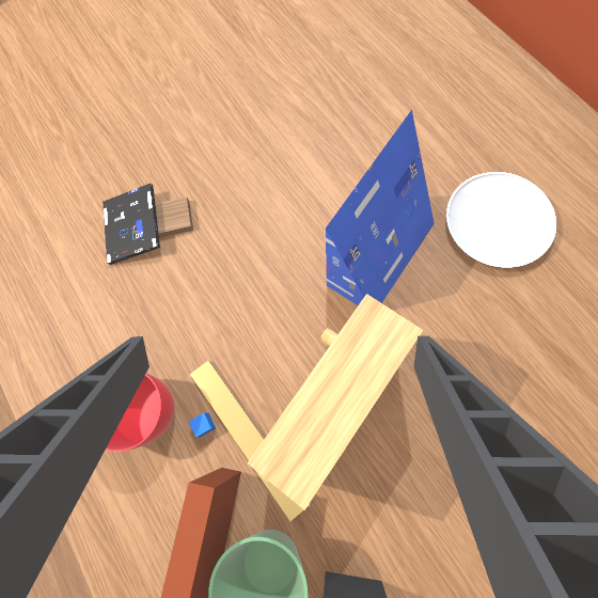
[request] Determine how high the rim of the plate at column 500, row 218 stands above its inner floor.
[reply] roughly 1.0 centimeters
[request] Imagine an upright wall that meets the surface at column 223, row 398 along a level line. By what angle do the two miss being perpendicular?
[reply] roughly 0 degrees
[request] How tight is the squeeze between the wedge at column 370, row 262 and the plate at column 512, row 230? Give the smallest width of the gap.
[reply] roughly 1.6 centimeters
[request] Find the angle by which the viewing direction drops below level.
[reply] roughly 73 degrees
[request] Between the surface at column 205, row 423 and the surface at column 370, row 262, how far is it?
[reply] roughly 25.6 centimeters
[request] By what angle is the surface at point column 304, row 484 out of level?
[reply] roughly 0 degrees
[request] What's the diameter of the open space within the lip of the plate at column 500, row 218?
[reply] roughly 12.7 centimeters
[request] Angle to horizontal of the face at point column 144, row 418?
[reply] roughly 0 degrees
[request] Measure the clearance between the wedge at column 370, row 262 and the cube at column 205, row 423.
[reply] roughly 20.9 centimeters
